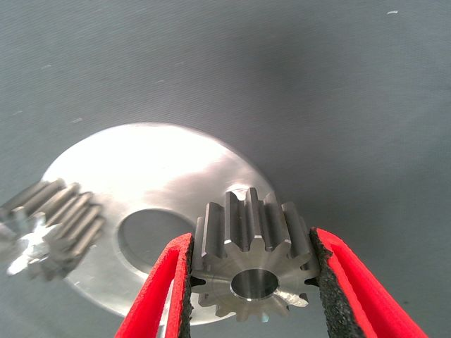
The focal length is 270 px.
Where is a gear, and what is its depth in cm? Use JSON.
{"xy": [256, 263], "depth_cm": 8.3}
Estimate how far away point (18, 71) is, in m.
0.118
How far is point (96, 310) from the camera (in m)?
0.187
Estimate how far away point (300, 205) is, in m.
0.142
